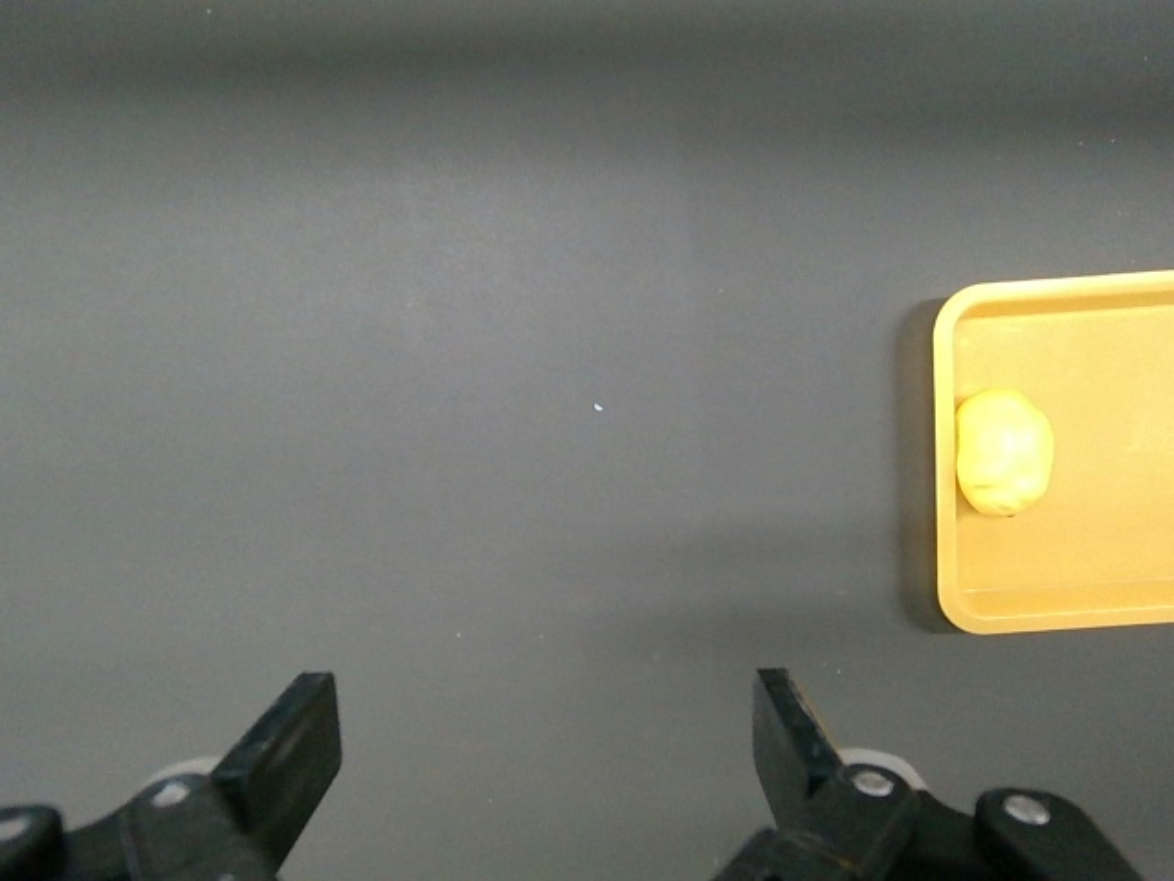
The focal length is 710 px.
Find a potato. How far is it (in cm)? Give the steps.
Pixel: (1006, 452)
Opposite edges: (1003, 389), (1007, 514)
Size in pixels = sqrt((1007 - 1003)**2 + (514 - 389)**2) = 125 px
Actual size ~ 9.0 cm
Distance from the camera = focal length * actual size / size in pixels = 710 * 9.0 / 125 = 51.1 cm
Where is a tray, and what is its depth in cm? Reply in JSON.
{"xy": [1101, 331], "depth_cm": 53.6}
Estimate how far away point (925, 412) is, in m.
0.55
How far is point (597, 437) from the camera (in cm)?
55.6
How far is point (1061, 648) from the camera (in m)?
0.57
